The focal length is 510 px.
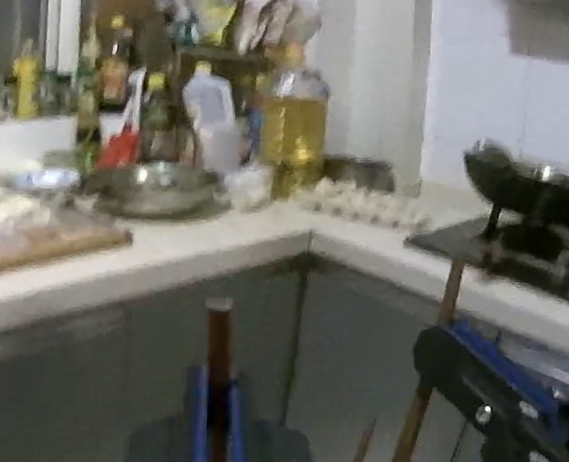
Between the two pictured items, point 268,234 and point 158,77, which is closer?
point 268,234

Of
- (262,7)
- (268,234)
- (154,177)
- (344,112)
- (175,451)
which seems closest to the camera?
(175,451)

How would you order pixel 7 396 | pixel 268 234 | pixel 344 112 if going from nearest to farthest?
1. pixel 7 396
2. pixel 268 234
3. pixel 344 112

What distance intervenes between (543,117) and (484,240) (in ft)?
1.369

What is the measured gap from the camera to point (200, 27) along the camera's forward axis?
42.46 inches

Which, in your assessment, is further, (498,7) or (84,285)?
(498,7)

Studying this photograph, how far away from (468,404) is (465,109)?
120.4 centimetres

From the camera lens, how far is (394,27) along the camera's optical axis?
1.204 meters

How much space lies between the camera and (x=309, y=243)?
2.994 ft

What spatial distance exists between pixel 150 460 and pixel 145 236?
0.719 m

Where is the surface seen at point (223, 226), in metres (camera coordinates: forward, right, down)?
(0.870, -0.104, -0.009)

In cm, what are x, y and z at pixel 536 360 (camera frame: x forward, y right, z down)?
(65.7, 37.3, 17.9)

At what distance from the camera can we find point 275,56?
1099 millimetres

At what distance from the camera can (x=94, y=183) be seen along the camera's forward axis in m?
0.876

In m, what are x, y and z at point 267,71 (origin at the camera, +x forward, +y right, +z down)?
(1.129, -0.033, -0.366)

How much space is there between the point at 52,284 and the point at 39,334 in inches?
2.60

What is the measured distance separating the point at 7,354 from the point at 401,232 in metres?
0.692

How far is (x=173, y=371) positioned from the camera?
0.750 metres

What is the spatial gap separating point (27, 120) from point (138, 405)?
2.218 ft

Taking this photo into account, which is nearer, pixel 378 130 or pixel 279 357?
pixel 279 357

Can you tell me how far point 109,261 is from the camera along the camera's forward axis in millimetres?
663

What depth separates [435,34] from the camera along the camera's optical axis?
1.229 meters

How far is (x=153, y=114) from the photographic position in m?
1.051
